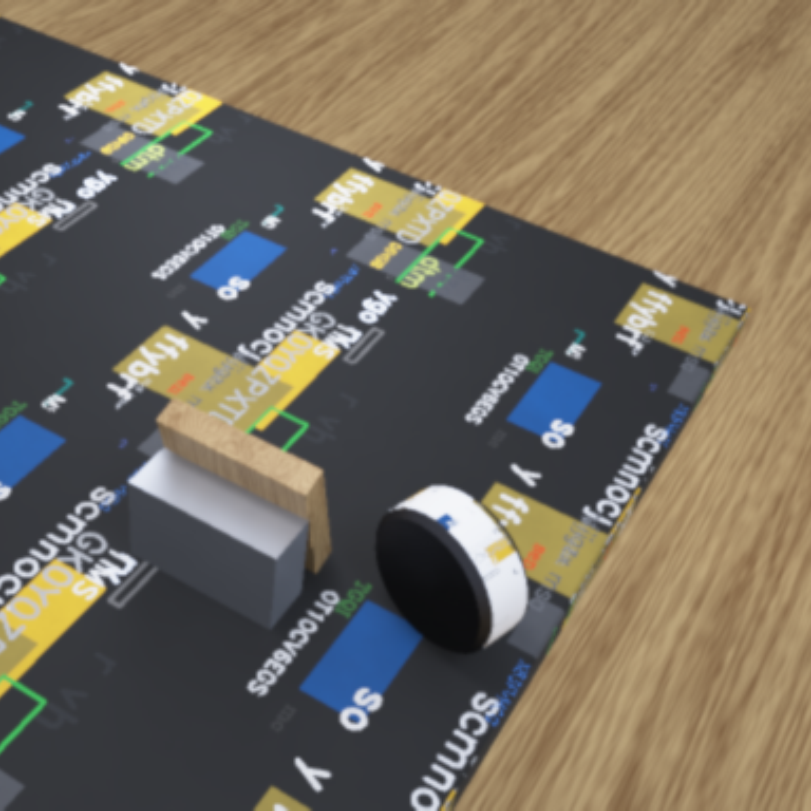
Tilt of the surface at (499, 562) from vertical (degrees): 48
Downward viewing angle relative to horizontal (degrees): 42
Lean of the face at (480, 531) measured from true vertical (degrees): 74
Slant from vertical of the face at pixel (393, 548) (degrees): 0
